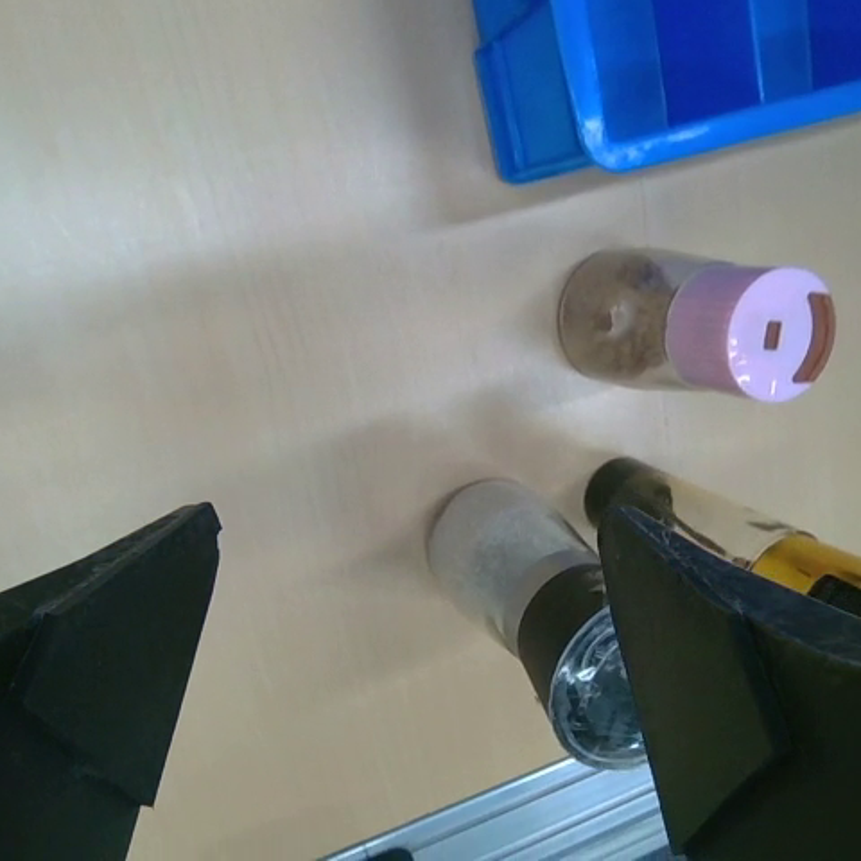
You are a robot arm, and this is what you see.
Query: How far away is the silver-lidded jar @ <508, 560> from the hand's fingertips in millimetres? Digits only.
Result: 128
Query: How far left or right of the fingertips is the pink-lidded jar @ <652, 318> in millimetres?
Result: 88 right
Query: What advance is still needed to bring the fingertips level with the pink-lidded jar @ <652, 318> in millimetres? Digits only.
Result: 122
